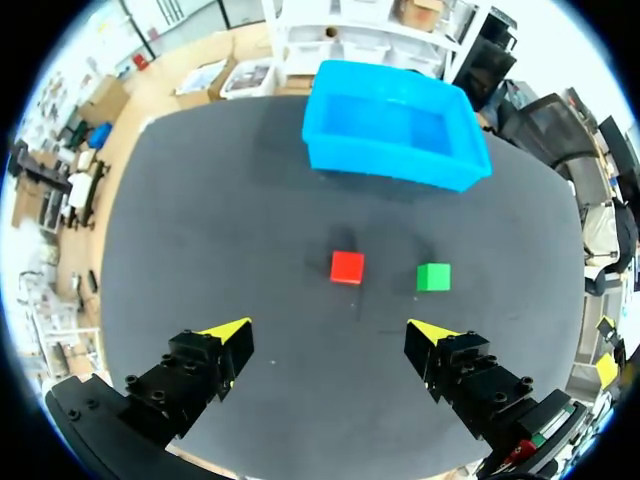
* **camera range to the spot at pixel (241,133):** 272mm
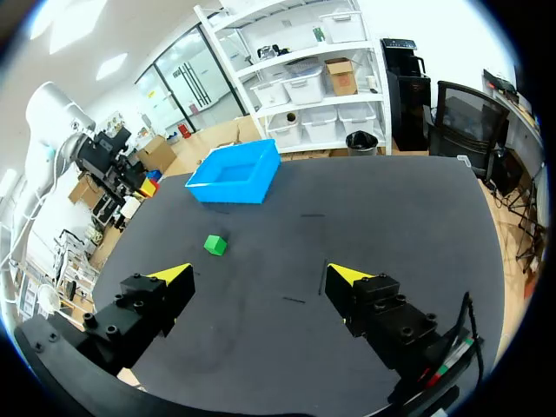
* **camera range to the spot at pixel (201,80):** 2996mm
